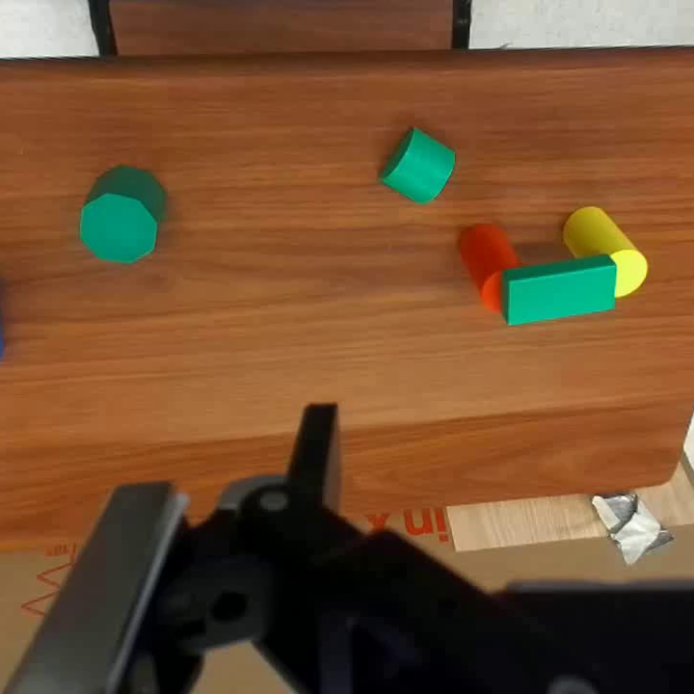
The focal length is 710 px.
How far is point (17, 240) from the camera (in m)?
0.398
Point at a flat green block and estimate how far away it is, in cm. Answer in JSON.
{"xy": [559, 290], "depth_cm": 38.8}
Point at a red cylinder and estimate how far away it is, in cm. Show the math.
Position in the image: (488, 252)
Edge pixels: (469, 275), (515, 252)
Span in pixels = sqrt((515 - 469)^2 + (275 - 252)^2) = 51 px
Physical span: about 3.0 cm
Distance from the camera = focal length * physical span / span in pixels = 710 * 3.0 / 51 = 41.8 cm
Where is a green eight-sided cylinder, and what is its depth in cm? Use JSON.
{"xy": [119, 226], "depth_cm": 36.3}
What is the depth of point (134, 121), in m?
0.374
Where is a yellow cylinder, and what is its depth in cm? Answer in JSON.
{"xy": [600, 232], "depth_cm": 42.7}
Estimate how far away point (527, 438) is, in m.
0.552
